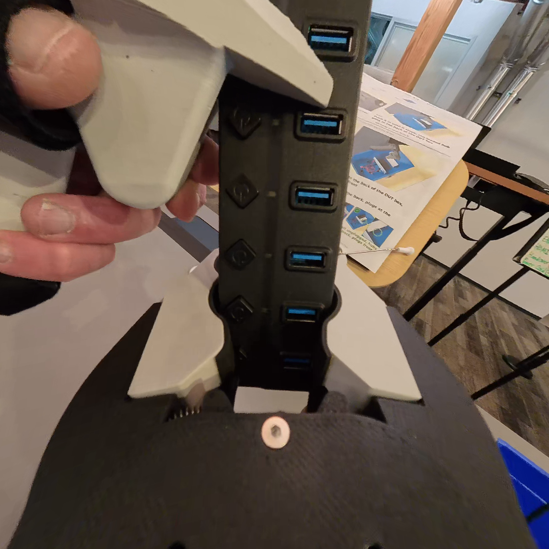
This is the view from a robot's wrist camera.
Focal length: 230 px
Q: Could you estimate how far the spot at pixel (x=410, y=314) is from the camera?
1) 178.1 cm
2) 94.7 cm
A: 1
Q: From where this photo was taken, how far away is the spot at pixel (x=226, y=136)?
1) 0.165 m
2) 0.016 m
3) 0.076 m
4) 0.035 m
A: 3
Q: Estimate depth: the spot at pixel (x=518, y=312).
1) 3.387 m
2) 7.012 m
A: 1
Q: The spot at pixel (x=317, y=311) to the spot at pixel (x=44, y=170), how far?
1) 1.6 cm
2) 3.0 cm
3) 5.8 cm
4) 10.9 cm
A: 4
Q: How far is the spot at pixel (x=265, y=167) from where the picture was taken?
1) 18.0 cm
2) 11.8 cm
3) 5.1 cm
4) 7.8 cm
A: 4
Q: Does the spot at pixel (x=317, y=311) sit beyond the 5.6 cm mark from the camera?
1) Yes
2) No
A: 1
